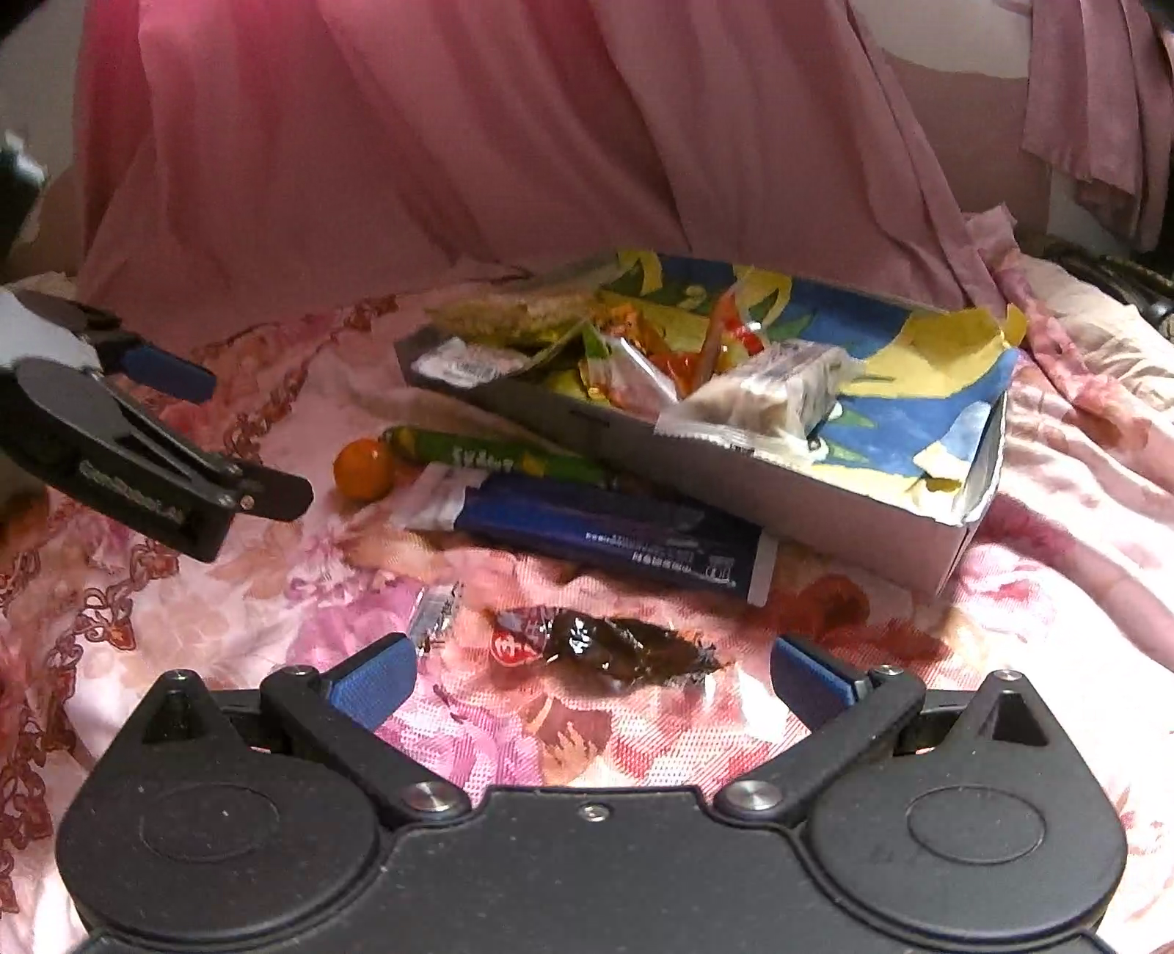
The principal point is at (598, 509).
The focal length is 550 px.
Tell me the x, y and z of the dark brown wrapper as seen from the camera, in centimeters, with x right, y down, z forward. (0.5, 5.1, 19.4)
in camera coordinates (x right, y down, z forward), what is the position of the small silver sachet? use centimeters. (-6.5, 4.3, 21.4)
